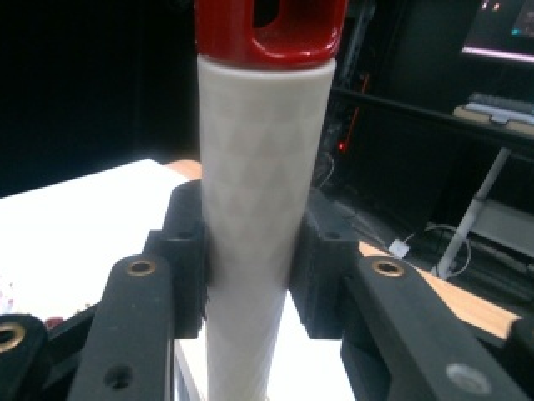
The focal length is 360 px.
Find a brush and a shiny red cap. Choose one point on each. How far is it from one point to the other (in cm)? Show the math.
Brush: at (262, 182), depth ≈ 7.2 cm
Shiny red cap: at (271, 29), depth ≈ 6.2 cm
Offset in the image plane ≈ 2.6 cm
Depth offset = 7.2 − 6.2 = 1.0 cm
Total distance = √(offset in the image plane² + depth offset²) = √(2.6² + 1.0²) = 2.8 cm
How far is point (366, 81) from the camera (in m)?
1.793
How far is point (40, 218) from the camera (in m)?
0.450
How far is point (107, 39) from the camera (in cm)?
120.3
